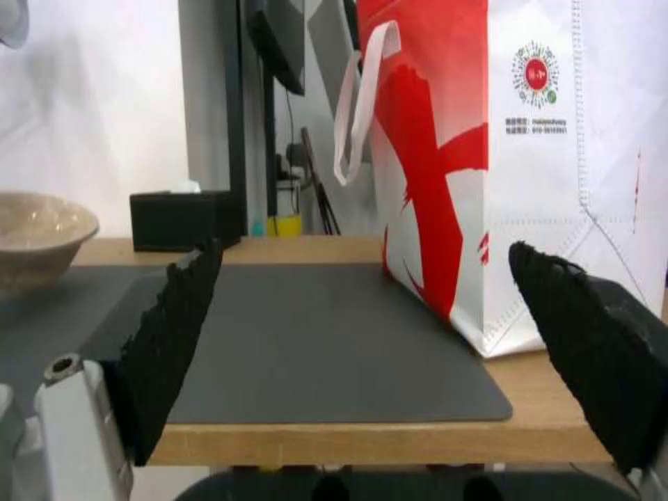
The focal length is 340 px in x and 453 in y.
Looking at this photo, what's the depth of point [346, 415]?
The camera is 9.7 inches from point [346, 415].

Can you tell how far point [103, 186] is from the camera?
Looks like 34.7 inches.

Point [577, 142] is less than 8 inches from camera, true?
no

Give the depth of point [296, 442] relative to the camera.
Looks like 9.4 inches.

Looking from the camera, how much further away is point [216, 357] than point [97, 345]?
Around 9.8 inches, I think.

